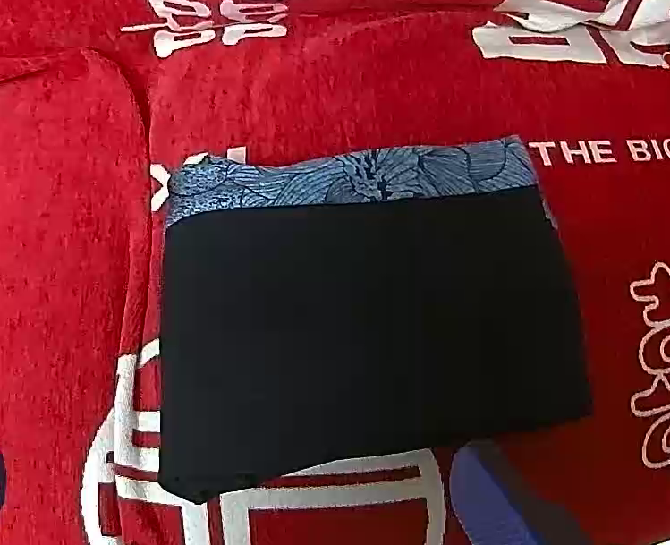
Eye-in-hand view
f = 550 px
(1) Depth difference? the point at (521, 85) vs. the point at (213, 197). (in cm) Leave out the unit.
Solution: 16
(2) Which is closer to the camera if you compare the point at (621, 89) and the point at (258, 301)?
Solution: point at (258, 301)
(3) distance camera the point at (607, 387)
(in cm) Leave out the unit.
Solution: 39
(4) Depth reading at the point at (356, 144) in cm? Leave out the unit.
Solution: 45
